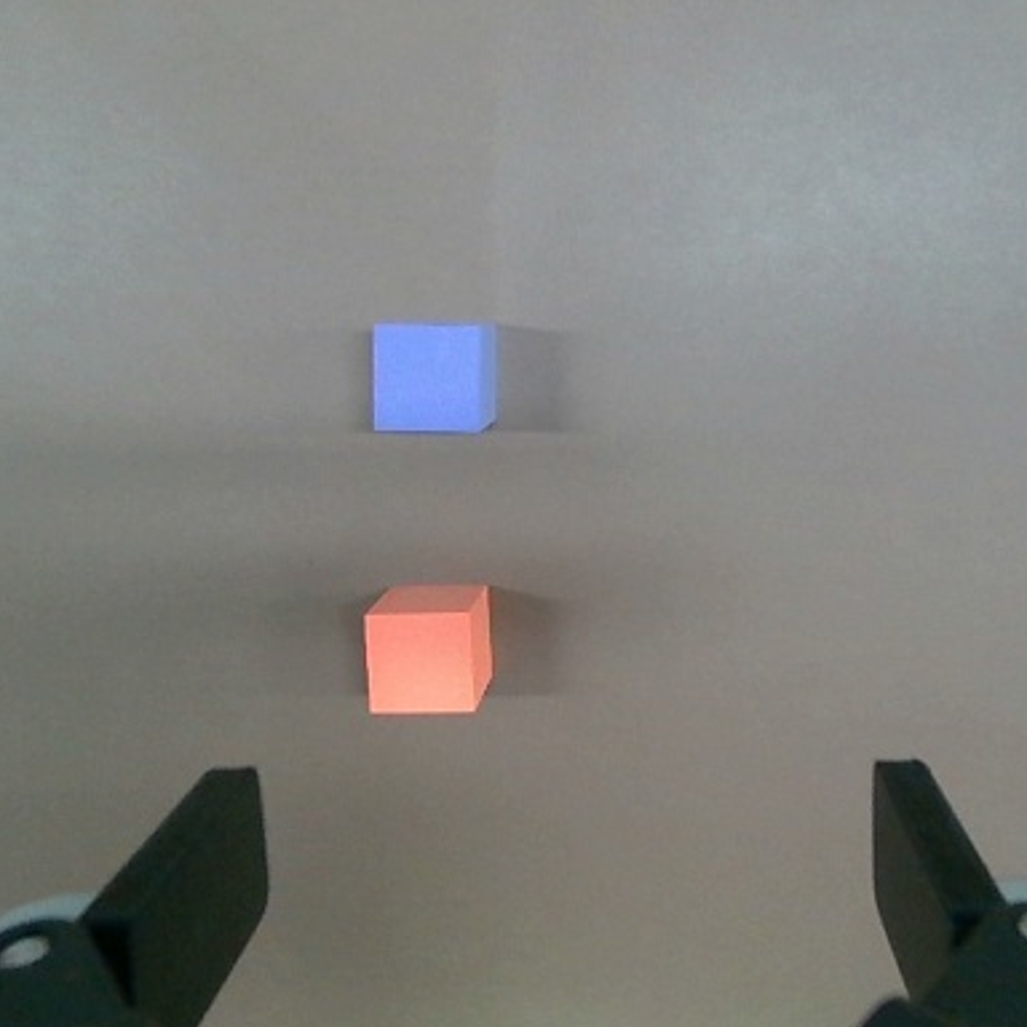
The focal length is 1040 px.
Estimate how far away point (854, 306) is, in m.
0.631
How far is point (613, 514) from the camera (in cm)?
65.2
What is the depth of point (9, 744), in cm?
68.7
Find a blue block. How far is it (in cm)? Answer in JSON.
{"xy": [437, 373], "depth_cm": 58.2}
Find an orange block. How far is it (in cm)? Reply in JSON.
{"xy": [426, 629], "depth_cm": 59.8}
